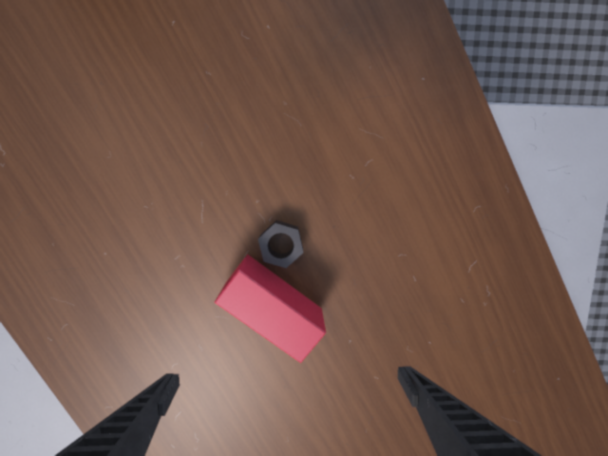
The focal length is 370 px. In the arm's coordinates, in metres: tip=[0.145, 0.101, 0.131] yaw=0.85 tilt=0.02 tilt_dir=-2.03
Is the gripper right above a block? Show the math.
Block: pixel (273, 309)
Going straight down, the gripper lands at: (292, 266)
Gap right in the picture ≈ -0.013 m
Gap up in the picture ≈ -0.018 m
Picture right, in the arm's axes = (cos(yaw), sin(yaw)) = (cos(0.85), sin(0.85)) = (0.660, 0.751)
Picture up, in the arm's axes = (-sin(yaw), cos(yaw)) = (-0.751, 0.660)
Move = gap right × picture right + gap up × picture up = -0.013 × (0.660, 0.751) + (-0.018) × (-0.751, 0.660) = (0.005, -0.022) m
Target = tip + move = (0.145, 0.101) + (0.005, -0.022) = (0.150, 0.079) m
Distance to move = √(0.005² + (-0.022)²) = 0.023 m
Lined up (within 0.02 m)? 0.023 ≥ 0.02, so no
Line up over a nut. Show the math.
Nut: pixel (275, 256)
Going straight down, the gripper lands at: (292, 266)
Gap right in the picture ≈ -0.013 m
Gap up in the picture ≈ 0.012 m
Picture right, in the arm's axes = (cos(yaw), sin(yaw)) = (cos(0.85), sin(0.85)) = (0.660, 0.751)
Picture up, in the arm's axes = (-sin(yaw), cos(yaw)) = (-0.751, 0.660)
Move = gap right × picture right + gap up × picture up = -0.013 × (0.660, 0.751) + 0.012 × (-0.751, 0.660) = (-0.018, -0.002) m
Target = tip + move = (0.145, 0.101) + (-0.018, -0.002) = (0.127, 0.099) m
Distance to move = √((-0.018)² + (-0.002)²) = 0.018 m
Lined up before moving (within 0.02 m)? 0.018 < 0.02, so yes
